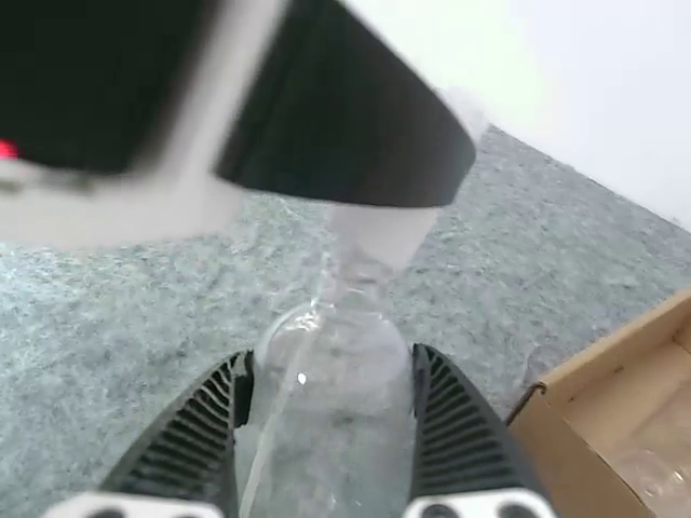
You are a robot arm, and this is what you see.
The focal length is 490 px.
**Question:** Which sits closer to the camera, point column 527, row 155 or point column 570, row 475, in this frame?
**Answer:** Point column 570, row 475.

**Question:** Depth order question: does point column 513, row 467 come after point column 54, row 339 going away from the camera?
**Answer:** No.

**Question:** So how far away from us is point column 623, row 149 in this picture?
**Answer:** ~41.8 centimeters.

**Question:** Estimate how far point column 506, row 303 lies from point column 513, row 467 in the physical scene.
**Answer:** ~23.2 centimeters.

